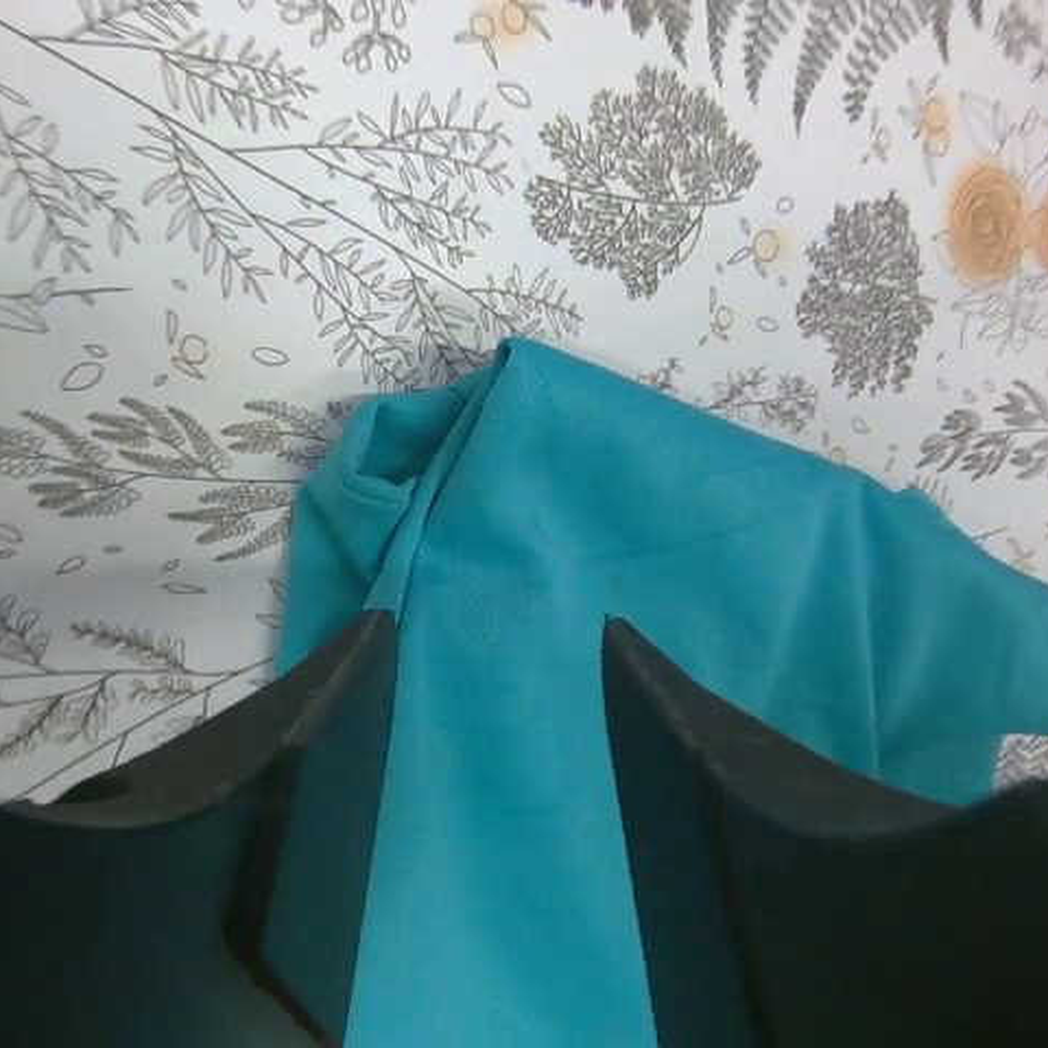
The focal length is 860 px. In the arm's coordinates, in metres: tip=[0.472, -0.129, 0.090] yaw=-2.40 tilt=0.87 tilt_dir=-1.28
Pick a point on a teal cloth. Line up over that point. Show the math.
Teal cloth: at (736, 568)
Where the gripper would land: (394, 588)
Error right in the image: about 0.094 m
Error up in the image: about -0.001 m
Image right, in the arm's axes = (cos(yaw), sin(yaw)) = (cos(-2.40), sin(-2.40)) = (-0.737, -0.675)
Image up, in the arm's axes = (-sin(yaw), cos(yaw)) = (0.675, -0.737)
Move = error right * image right + error up * image up = 0.094 * (-0.737, -0.675) + (-0.001) * (0.675, -0.737) = (-0.070, -0.063) m
Goal = tip + move = (0.472, -0.129) + (-0.070, -0.063) = (0.402, -0.192) m
Distance to move = sqrt((-0.070)^2 + (-0.063)^2) = 0.094 m
Already lined up (within 0.02 m)? 0.094 >= 0.02, so no
